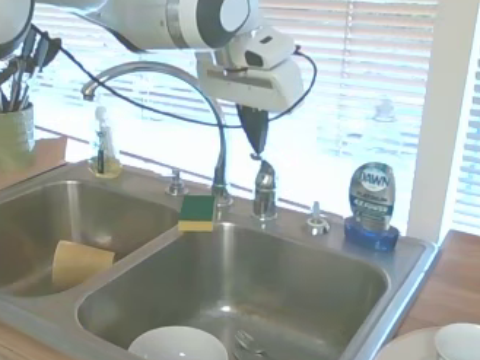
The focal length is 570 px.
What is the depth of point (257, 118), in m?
0.91
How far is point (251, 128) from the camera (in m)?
0.93
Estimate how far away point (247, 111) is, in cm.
91.4
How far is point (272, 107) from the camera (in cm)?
85.1
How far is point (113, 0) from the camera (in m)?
0.72
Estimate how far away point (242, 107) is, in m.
0.92
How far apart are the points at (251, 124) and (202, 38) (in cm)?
23.3
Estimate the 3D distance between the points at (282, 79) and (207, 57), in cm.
15.5
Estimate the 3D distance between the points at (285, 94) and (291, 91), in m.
0.01
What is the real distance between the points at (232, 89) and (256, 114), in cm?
5.4
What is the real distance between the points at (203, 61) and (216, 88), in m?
0.05
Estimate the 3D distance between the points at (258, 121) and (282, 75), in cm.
11.7
